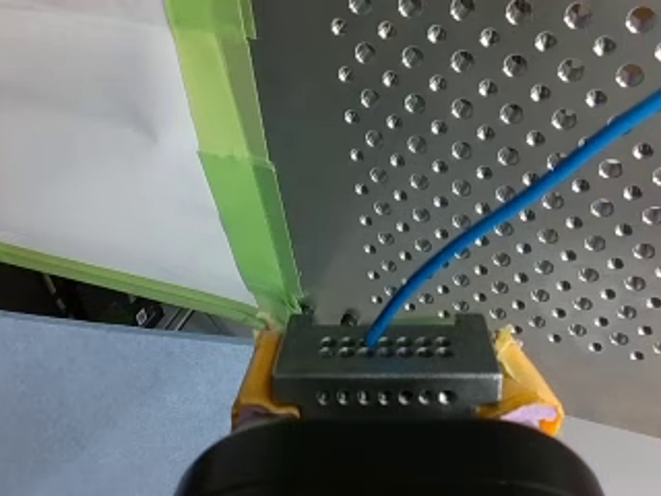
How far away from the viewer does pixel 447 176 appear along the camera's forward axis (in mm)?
278

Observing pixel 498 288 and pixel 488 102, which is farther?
pixel 498 288

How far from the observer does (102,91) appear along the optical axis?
33.7cm

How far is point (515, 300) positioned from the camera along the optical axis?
12.32 inches

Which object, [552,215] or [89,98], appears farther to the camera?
[89,98]

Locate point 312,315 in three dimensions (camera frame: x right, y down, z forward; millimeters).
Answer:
(-11, 43, 395)

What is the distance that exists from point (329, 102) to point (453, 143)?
0.06 m

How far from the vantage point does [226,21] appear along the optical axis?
27.2 centimetres

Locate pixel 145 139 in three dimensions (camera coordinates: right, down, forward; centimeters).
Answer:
(-10.0, -5.9, 34.8)

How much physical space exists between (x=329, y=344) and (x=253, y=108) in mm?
205

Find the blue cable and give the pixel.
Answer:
(554, 172)

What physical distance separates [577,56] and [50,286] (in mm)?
823

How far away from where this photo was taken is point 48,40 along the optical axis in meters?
0.33

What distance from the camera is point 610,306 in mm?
289

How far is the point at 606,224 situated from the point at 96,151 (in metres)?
0.28

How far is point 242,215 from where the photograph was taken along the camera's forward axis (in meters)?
0.36

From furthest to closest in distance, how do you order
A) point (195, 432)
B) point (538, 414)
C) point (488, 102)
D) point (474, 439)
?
point (195, 432)
point (488, 102)
point (538, 414)
point (474, 439)

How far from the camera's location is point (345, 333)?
11.7 centimetres
